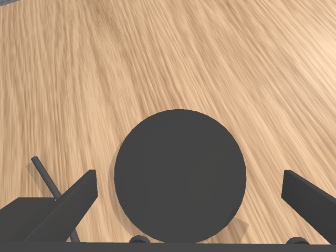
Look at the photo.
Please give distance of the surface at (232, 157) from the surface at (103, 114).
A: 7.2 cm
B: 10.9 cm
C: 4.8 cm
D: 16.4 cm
B: 10.9 cm
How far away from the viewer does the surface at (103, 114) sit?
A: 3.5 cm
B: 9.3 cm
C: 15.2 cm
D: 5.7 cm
C: 15.2 cm
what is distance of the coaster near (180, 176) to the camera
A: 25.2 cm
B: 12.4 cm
B: 12.4 cm
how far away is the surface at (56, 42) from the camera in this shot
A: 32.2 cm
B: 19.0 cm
B: 19.0 cm
